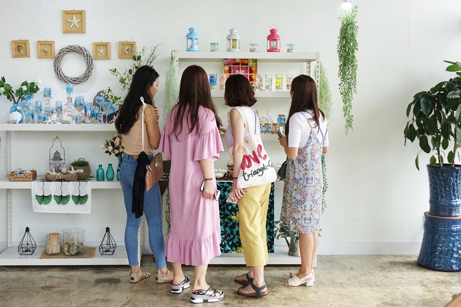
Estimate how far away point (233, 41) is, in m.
4.829
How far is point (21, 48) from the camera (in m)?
5.080
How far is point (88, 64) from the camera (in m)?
5.041
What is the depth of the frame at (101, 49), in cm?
512.0
